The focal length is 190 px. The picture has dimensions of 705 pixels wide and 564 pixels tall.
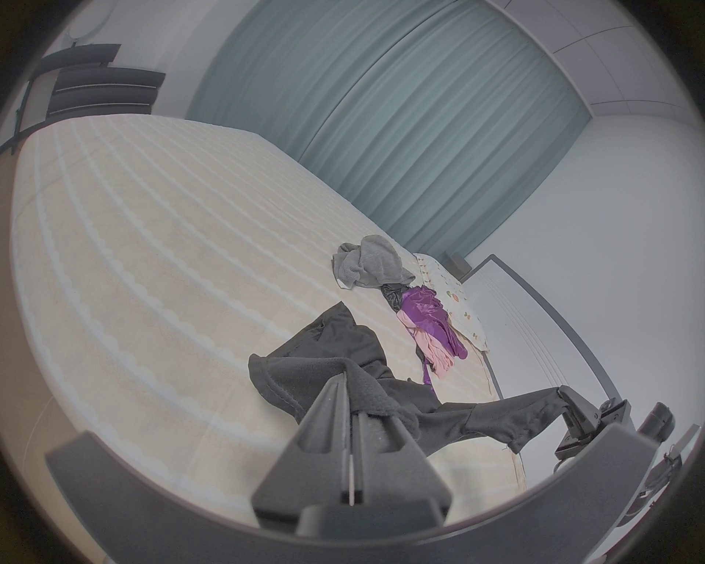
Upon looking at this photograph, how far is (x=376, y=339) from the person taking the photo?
37.3cm

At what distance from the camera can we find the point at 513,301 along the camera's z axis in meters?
0.880

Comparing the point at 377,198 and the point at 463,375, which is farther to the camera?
the point at 377,198

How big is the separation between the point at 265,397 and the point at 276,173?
0.869 metres

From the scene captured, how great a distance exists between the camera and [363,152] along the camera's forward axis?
133.3 cm

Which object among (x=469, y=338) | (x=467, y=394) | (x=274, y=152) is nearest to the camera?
(x=467, y=394)

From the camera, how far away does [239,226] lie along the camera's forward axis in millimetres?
372

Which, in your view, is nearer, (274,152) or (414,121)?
(274,152)

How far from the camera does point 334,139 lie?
1.312 meters

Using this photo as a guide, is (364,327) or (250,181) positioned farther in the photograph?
(250,181)

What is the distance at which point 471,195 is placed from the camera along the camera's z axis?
1.358m

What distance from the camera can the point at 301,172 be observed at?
1.026 metres

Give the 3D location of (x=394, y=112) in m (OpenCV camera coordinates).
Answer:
(0.330, -1.301, 1.138)

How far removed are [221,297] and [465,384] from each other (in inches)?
28.75

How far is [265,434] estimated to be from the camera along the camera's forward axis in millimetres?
169

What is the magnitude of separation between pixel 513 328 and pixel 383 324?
32.52 inches

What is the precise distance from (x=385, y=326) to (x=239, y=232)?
0.413 m

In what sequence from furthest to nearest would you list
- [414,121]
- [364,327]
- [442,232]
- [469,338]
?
[442,232] → [414,121] → [469,338] → [364,327]

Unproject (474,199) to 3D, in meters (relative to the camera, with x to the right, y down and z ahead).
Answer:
(1.042, -0.700, 1.368)

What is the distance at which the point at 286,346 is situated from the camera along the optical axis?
258 mm

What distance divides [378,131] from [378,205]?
1.991 feet

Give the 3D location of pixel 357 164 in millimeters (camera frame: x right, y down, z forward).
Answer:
(42, -949, 1388)

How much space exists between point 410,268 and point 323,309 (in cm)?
80.2
